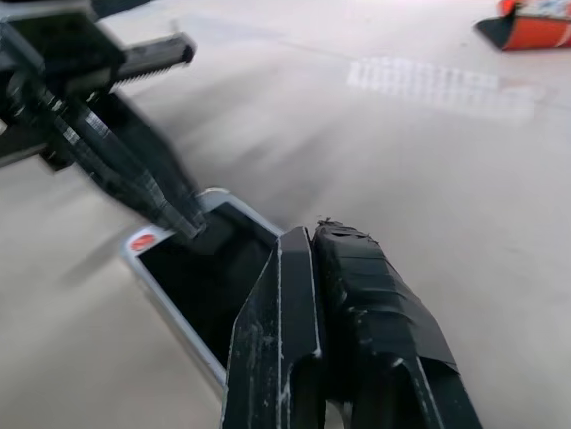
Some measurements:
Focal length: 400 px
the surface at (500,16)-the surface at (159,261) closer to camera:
the surface at (159,261)
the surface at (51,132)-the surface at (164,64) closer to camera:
the surface at (51,132)
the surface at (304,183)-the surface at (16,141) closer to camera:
the surface at (16,141)
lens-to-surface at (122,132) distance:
0.14 metres
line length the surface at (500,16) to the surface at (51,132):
0.37 metres
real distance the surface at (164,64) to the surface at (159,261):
0.09 metres
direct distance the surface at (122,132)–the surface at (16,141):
0.04 metres
